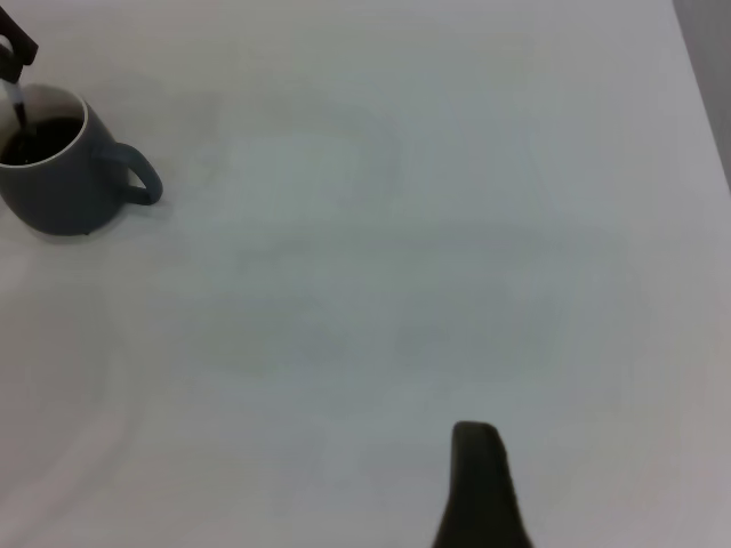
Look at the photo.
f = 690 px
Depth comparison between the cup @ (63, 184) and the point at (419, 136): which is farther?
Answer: The point at (419, 136)
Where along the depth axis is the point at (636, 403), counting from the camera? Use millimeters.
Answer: 490mm
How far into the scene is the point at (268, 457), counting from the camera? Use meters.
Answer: 0.471m
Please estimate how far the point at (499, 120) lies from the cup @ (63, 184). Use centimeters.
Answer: 36.3cm
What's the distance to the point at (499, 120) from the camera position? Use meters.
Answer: 0.616m
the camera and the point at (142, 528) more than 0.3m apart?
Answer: Yes
